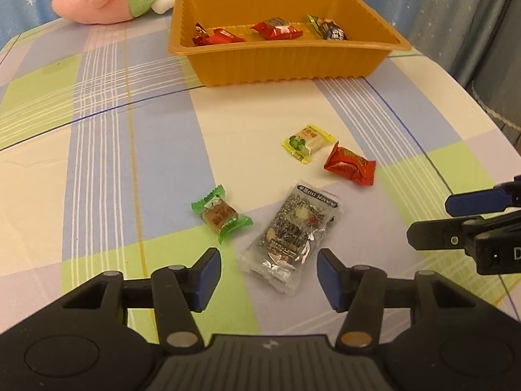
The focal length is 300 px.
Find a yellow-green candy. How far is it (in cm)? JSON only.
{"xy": [308, 143], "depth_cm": 27.6}
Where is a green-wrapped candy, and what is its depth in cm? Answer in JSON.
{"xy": [221, 214], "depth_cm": 22.5}
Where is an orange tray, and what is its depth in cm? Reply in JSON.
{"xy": [278, 63], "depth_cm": 30.9}
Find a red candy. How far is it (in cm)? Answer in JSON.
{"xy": [350, 165], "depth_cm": 25.7}
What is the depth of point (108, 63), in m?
0.360
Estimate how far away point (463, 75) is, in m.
1.108
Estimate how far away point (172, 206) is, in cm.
24.2
